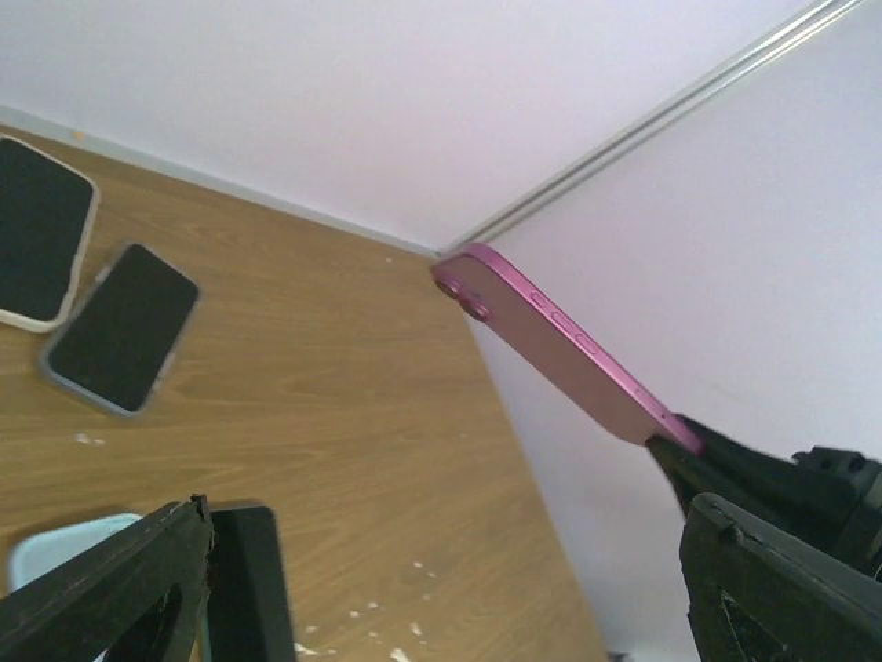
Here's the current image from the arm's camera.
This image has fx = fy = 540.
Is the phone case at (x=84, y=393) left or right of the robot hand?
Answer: left
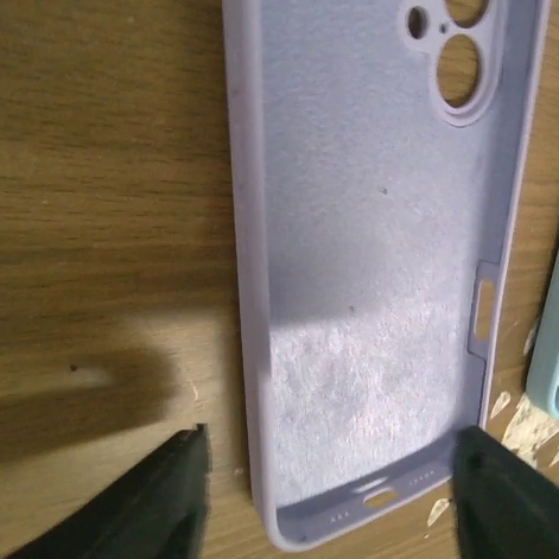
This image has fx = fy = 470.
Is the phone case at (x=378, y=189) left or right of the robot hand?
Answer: right
